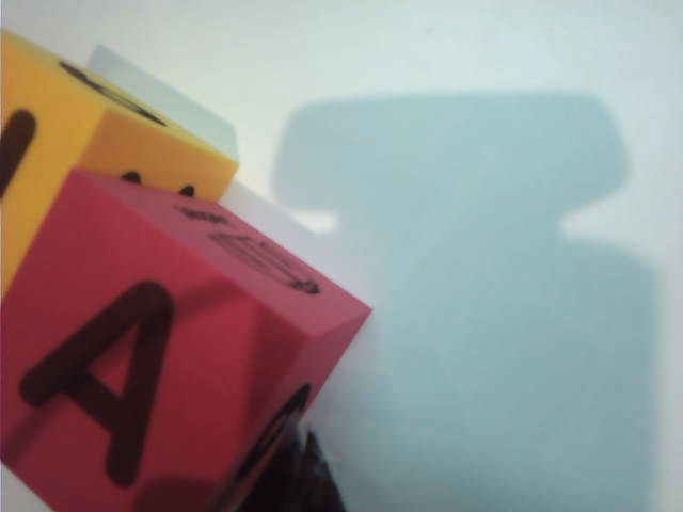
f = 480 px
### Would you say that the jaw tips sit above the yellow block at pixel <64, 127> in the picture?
no

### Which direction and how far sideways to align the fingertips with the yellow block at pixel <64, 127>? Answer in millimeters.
39 left

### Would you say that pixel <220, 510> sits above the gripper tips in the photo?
no

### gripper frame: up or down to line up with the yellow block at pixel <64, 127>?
up

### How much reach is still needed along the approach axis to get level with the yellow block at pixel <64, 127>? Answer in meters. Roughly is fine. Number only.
0.02

